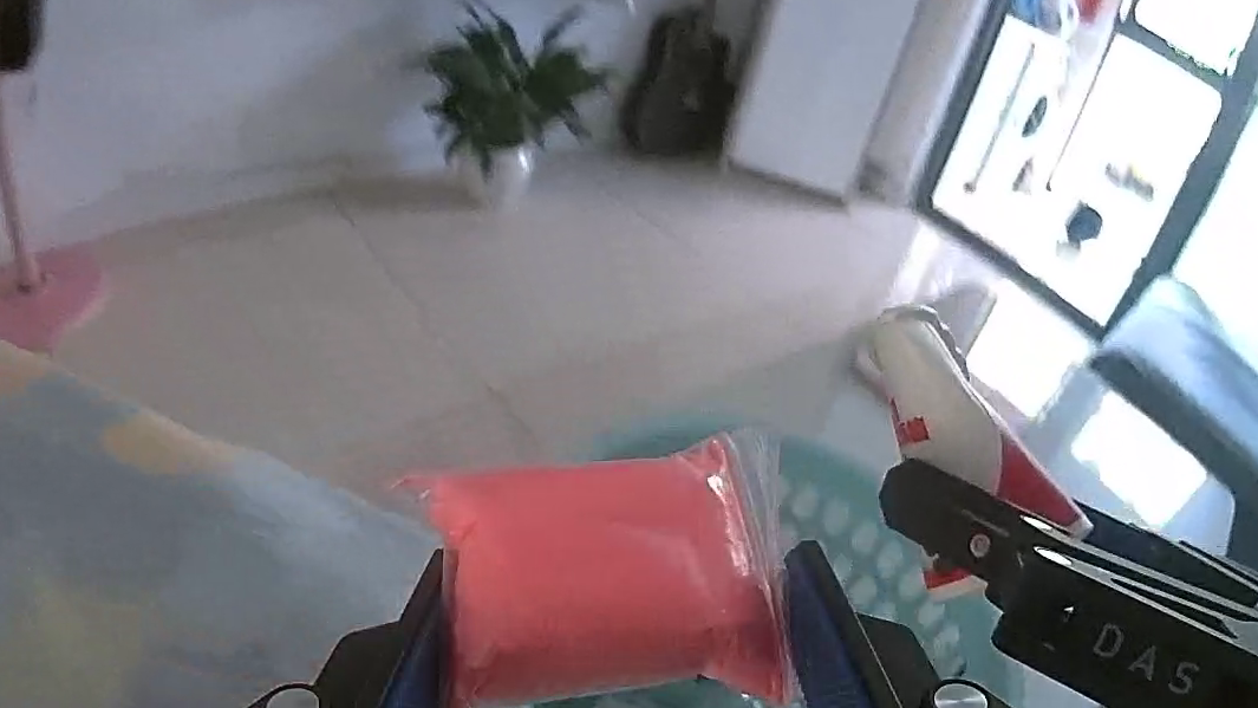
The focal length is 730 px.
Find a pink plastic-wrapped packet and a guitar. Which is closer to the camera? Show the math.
Pink plastic-wrapped packet: at (607, 575), depth ≈ 10.6 cm
Guitar: at (679, 101), depth ≈ 221.6 cm
Compare the depths: 10.6 < 221.6
Closer to the camera: pink plastic-wrapped packet
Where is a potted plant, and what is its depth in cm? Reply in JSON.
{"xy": [502, 101], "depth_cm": 158.2}
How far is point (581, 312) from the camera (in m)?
1.574
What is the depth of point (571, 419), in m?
1.322
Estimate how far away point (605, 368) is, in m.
1.452
